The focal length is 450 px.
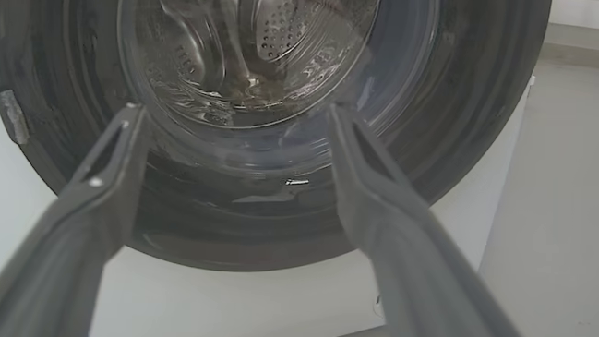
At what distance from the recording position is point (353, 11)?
47.1 centimetres

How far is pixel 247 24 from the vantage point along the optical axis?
45.4cm

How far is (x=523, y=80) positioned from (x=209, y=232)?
353 millimetres

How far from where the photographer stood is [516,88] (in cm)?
47.3

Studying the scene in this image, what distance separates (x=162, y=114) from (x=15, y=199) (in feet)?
0.53

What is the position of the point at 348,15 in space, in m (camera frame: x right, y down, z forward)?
(0.053, -0.163, 0.474)

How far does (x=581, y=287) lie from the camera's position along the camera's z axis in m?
0.81

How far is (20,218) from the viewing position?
423 millimetres

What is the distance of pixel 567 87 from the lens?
4.717 ft

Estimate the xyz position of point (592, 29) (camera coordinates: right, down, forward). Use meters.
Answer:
(1.028, -0.490, 1.621)

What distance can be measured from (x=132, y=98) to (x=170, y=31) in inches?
3.11

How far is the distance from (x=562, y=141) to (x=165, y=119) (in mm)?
1066

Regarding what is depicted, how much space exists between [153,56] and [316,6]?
178mm

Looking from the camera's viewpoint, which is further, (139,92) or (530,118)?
(530,118)

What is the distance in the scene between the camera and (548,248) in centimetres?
88.2

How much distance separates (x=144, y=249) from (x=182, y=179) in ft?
0.25

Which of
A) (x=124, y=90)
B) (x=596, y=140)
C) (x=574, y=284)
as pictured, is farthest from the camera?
(x=596, y=140)

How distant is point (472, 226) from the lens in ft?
2.15

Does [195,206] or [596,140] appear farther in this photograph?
[596,140]

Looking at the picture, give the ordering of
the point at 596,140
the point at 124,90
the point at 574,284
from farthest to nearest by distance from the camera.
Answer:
the point at 596,140 → the point at 574,284 → the point at 124,90

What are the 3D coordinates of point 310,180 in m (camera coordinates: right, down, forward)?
(0.011, 0.012, 0.507)

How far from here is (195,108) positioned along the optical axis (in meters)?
0.49

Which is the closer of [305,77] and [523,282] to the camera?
[305,77]
